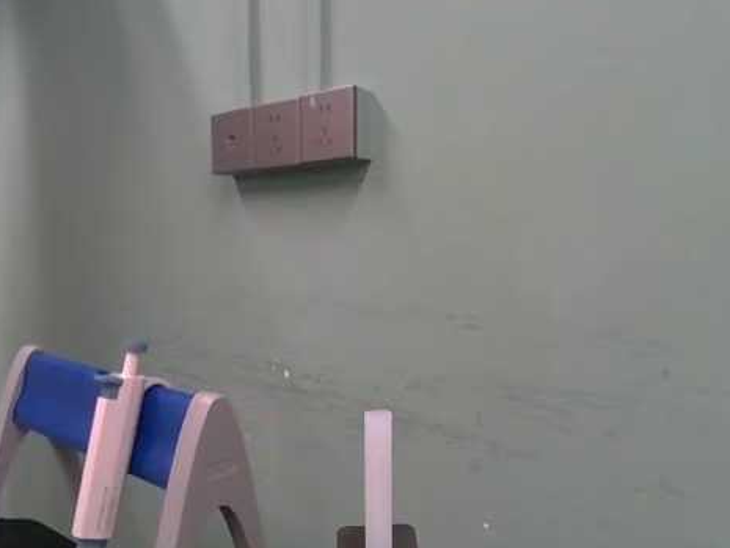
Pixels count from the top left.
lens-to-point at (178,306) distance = 40.2 inches
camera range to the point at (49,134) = 49.2 inches
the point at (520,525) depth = 26.7 inches
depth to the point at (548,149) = 25.9 inches
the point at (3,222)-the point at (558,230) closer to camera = The point at (558,230)
